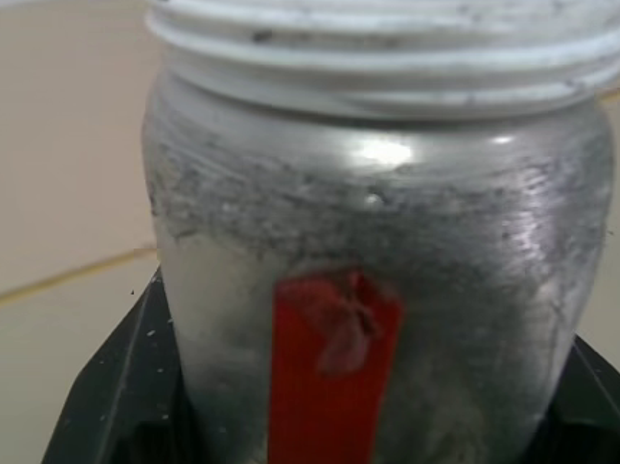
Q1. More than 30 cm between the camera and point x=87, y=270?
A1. No

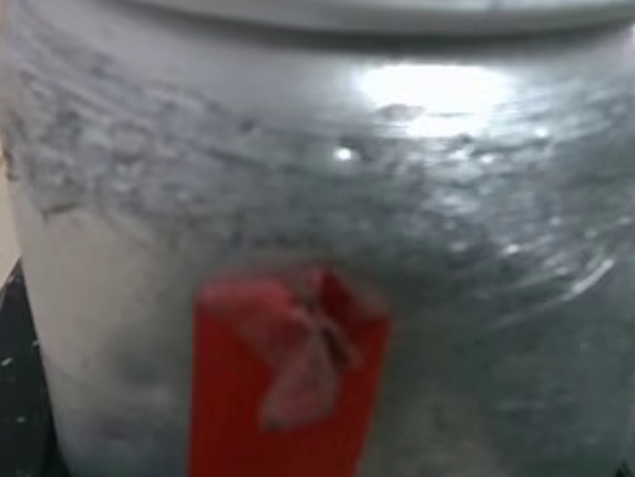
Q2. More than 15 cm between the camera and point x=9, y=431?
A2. No

